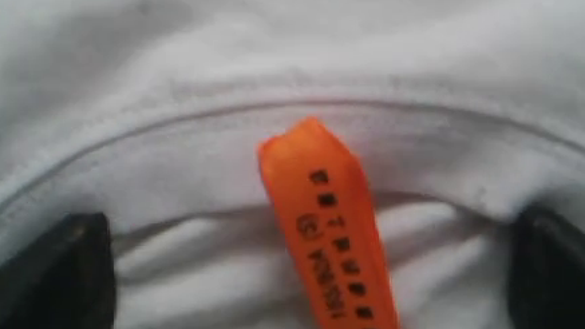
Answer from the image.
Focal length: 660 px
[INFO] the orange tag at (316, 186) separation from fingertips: 2.5 centimetres
